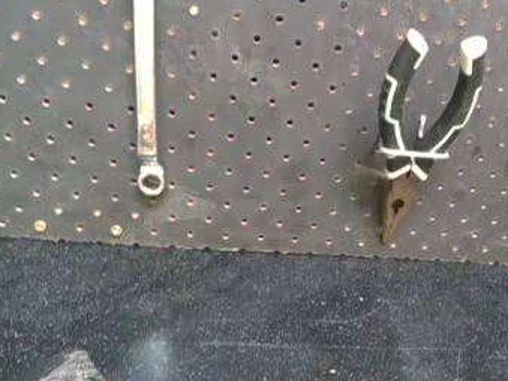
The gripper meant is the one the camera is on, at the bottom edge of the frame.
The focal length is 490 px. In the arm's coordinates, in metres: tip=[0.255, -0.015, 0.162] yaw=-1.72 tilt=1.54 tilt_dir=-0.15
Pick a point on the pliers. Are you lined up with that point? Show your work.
Pliers: at (399, 203)
Going straight down, the gripper lands: below the picture
Offset right in the picture ≈ 0.061 m
Offset up in the picture ≈ 0.249 m
Picture right, in the arm's axes = (cos(yaw), sin(yaw)) = (cos(-1.72), sin(-1.72)) = (-0.149, -0.989)
Picture up, in the arm's axes = (-sin(yaw), cos(yaw)) = (0.989, -0.149)
Move = offset right × picture right + offset up × picture up = 0.061 × (-0.149, -0.989) + 0.249 × (0.989, -0.149) = (0.237, -0.097) m
New position = tip + move = (0.255, -0.015) + (0.237, -0.097) = (0.492, -0.112) m
Length of the move = √(0.237² + (-0.097)²) = 0.256 m
Lined up (within 0.02 m)? 0.256 ≥ 0.02, so no
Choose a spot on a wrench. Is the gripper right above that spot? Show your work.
Wrench: at (146, 62)
Going straight down, the gripper lands: below the picture
Offset right in the picture ≈ -0.118 m
Offset up in the picture ≈ 0.225 m
Picture right, in the arm's axes = (cos(yaw), sin(yaw)) = (cos(-1.72), sin(-1.72)) = (-0.149, -0.989)
Picture up, in the arm's axes = (-sin(yaw), cos(yaw)) = (0.989, -0.149)
Move = offset right × picture right + offset up × picture up = -0.118 × (-0.149, -0.989) + 0.225 × (0.989, -0.149) = (0.240, 0.083) m
New position = tip + move = (0.255, -0.015) + (0.240, 0.083) = (0.495, 0.068) m
Length of the move = √(0.240² + 0.083²) = 0.254 m
Lined up (within 0.02 m)? 0.254 ≥ 0.02, so no
